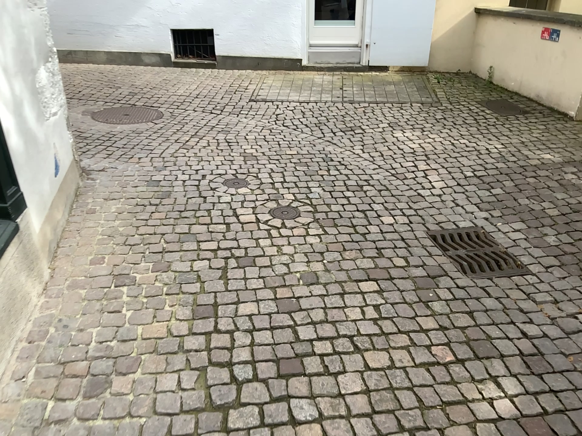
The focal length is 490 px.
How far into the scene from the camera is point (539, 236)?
2984 mm

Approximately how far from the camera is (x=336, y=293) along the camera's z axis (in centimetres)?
241

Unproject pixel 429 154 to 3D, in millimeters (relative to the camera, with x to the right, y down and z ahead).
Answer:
(1242, -553, 4195)

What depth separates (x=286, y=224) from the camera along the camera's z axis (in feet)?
10.0

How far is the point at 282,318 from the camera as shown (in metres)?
2.22

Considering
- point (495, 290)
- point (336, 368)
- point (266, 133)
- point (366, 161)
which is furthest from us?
point (266, 133)

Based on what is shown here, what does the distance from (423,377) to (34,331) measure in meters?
1.63

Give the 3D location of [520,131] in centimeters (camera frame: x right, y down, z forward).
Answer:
(225, -83, 465)

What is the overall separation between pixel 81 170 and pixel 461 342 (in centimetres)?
294

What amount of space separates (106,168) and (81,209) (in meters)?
0.71

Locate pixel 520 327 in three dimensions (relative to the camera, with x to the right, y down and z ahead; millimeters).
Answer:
(1069, 496, 2211)

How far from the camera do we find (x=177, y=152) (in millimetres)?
4168

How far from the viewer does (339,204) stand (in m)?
3.33

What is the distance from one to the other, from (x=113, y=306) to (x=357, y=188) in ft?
6.47

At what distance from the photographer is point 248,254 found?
8.93 feet

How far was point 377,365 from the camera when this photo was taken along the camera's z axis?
1.97 meters

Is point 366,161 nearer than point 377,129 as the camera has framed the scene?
Yes

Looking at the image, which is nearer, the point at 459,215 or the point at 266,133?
the point at 459,215

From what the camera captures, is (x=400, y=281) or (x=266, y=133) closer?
(x=400, y=281)

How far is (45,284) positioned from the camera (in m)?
2.36

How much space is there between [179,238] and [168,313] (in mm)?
720

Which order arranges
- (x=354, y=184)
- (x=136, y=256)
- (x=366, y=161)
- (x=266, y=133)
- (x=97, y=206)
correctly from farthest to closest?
(x=266, y=133)
(x=366, y=161)
(x=354, y=184)
(x=97, y=206)
(x=136, y=256)

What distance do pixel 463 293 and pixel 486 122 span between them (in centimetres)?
305
